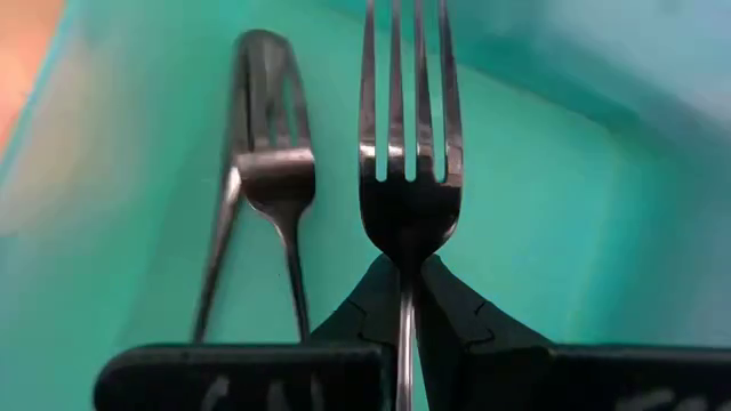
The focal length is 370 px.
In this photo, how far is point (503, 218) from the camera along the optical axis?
157 millimetres

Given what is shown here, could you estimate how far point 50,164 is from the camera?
0.427ft

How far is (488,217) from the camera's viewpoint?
15.6cm

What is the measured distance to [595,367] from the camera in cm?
3.4

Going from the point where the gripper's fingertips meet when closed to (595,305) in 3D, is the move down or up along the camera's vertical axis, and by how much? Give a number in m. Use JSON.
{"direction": "down", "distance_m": 0.024}

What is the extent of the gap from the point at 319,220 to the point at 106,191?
0.253 ft

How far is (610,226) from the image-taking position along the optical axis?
0.162 meters

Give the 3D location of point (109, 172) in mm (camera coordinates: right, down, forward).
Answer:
(-95, -13, 133)

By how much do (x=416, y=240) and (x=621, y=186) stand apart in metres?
0.122

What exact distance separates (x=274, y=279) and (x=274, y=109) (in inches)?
2.48

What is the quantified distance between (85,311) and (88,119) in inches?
2.70

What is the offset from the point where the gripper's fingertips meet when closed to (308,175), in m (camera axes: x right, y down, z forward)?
(-0.033, -0.030, 0.024)

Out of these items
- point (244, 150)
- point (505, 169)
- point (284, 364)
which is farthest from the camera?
point (505, 169)

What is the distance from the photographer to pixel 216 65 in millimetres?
141

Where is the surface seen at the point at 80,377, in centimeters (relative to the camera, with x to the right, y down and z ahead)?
(-10.1, 5.9, 12.8)

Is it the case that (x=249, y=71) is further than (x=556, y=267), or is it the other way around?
(x=556, y=267)

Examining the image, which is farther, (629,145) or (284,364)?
(629,145)

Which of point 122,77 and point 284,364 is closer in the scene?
point 284,364

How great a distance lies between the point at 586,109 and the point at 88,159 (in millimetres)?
200

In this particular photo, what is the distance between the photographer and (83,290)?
0.130 metres

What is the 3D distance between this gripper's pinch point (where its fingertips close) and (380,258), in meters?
0.013

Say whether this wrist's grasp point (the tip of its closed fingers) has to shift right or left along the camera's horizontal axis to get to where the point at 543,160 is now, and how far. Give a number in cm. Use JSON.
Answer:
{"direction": "right", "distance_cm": 6.4}

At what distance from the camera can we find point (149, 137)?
0.445 feet

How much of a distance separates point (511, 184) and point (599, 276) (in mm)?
56

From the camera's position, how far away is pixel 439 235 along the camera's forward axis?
96mm

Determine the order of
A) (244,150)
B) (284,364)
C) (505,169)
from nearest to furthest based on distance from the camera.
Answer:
1. (284,364)
2. (244,150)
3. (505,169)

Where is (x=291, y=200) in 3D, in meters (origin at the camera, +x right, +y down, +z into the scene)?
(-0.029, -0.003, 0.135)
